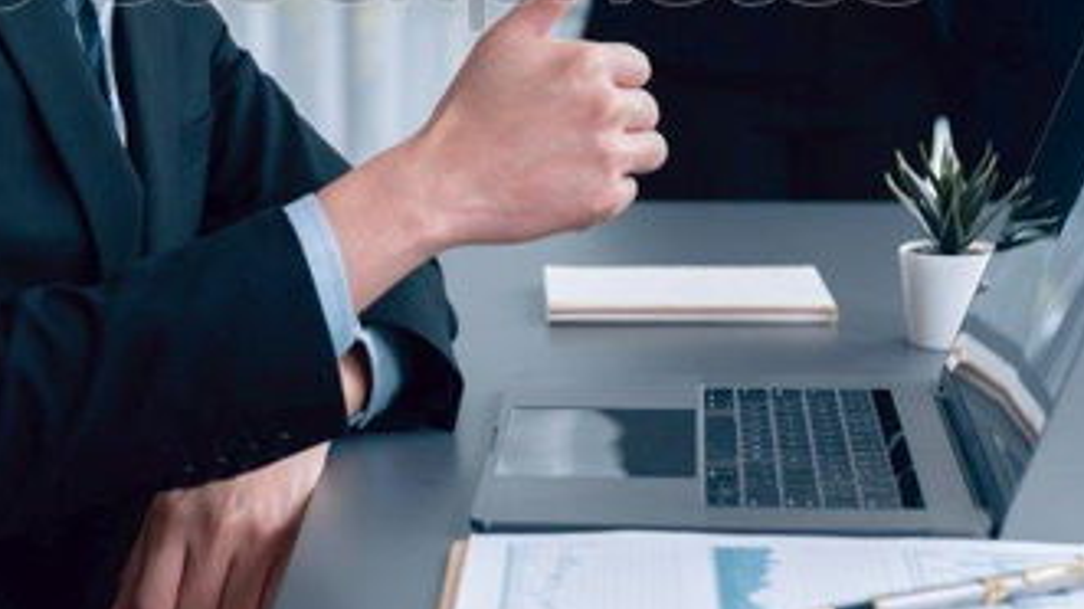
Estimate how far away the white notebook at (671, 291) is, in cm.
177.4
